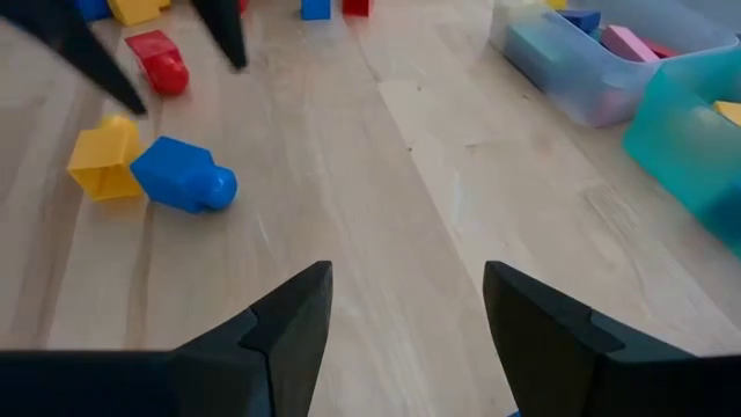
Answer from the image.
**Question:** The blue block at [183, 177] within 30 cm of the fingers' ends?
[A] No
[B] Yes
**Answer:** [B] Yes

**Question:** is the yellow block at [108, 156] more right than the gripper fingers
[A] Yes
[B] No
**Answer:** [B] No

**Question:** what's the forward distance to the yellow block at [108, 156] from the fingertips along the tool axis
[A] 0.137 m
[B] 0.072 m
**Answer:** [A] 0.137 m

